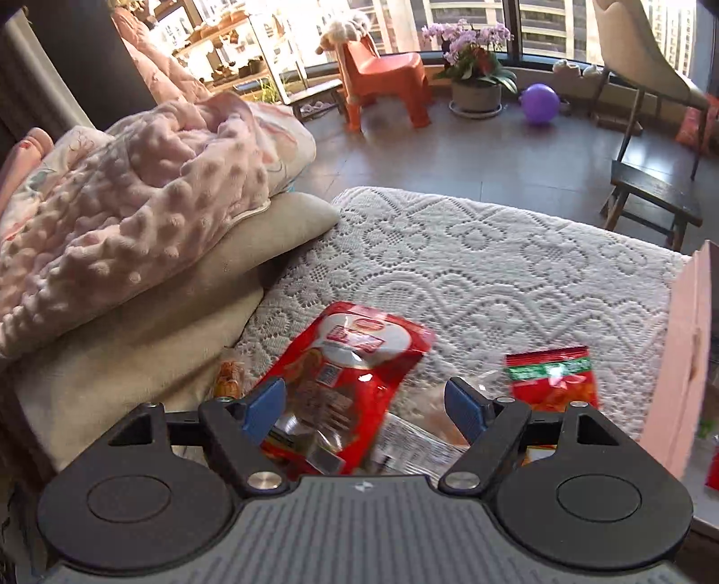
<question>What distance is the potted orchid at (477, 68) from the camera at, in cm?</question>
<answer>Roughly 123.7 cm</answer>
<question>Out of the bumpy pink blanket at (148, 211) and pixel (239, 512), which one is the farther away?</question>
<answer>The bumpy pink blanket at (148, 211)</answer>
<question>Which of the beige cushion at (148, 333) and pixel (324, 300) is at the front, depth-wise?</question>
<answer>The beige cushion at (148, 333)</answer>
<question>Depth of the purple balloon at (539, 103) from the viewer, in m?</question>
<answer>Roughly 1.189 m</answer>
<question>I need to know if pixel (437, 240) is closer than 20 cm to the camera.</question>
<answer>No</answer>
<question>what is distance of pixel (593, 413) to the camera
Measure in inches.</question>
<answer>Roughly 2.8 in</answer>
